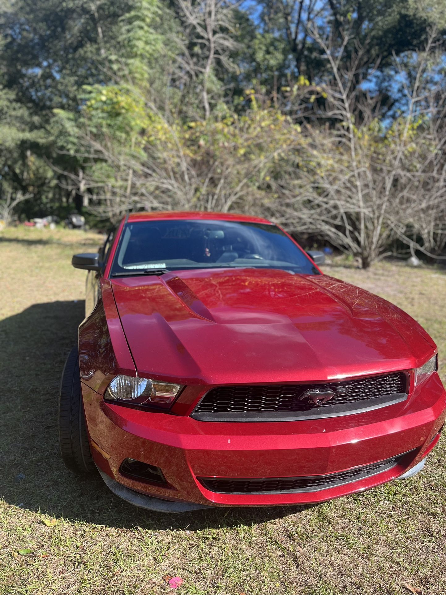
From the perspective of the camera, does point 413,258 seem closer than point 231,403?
No

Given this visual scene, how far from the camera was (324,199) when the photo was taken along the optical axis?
9.01 meters

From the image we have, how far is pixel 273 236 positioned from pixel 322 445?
2334 mm

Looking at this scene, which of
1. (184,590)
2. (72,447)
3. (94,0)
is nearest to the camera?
(184,590)

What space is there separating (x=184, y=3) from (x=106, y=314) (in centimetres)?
1314

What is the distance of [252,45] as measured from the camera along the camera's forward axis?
19609mm

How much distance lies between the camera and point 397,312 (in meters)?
2.59

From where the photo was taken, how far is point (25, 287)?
7.41m

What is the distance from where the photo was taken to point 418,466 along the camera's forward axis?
7.12 ft

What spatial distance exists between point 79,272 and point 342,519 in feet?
26.6

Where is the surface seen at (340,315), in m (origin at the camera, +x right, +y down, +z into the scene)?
(0.62, 0.09, 2.30)

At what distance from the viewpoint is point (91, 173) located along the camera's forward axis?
48.4 feet

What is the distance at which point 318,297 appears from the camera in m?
2.55

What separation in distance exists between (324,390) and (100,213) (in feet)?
38.1

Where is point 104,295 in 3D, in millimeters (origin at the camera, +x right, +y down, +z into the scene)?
(-699, -14, 2570)

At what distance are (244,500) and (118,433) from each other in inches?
22.9

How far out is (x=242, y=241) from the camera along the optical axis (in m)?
3.59

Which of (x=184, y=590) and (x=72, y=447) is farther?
(x=72, y=447)

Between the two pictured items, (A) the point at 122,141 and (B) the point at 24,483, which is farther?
(A) the point at 122,141

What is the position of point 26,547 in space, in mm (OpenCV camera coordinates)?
(-857, 1090, 1909)

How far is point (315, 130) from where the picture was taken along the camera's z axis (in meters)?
9.97

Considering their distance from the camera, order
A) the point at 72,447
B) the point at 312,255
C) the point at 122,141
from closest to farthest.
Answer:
the point at 72,447
the point at 312,255
the point at 122,141

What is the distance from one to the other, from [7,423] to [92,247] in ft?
33.7
